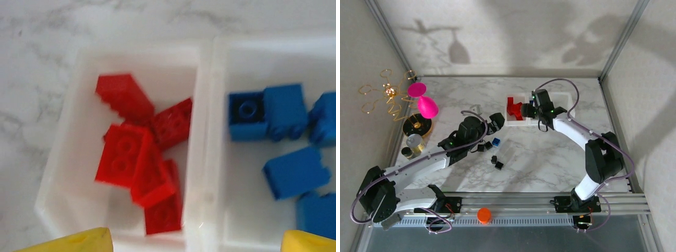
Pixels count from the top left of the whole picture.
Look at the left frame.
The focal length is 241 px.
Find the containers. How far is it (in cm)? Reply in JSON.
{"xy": [208, 122], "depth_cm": 16.5}
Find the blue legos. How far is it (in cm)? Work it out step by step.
Position in the image: (299, 153)
Edge pixels: (289, 153), (304, 192)
Apparent span = √((304 - 289)² + (192 - 153)²) = 42 px
Physical span ≈ 3.2 cm
Depth = focal length · physical span / apparent span = 241 · 3.2 / 42 = 18.4 cm
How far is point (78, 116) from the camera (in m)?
0.200
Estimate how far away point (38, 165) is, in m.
0.277
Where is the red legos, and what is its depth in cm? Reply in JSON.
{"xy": [140, 159], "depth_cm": 18.3}
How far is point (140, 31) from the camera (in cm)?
31.1
